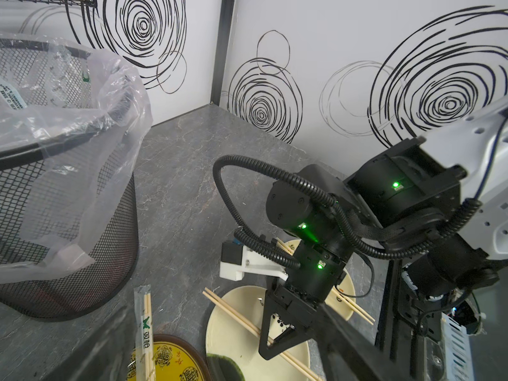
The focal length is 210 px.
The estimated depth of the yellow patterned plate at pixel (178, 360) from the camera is 284 mm.
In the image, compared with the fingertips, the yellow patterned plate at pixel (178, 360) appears lower.
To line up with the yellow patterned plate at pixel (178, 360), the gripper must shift left.
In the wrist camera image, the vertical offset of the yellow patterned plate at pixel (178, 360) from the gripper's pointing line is 227 mm down.
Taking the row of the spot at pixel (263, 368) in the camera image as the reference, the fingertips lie above it.
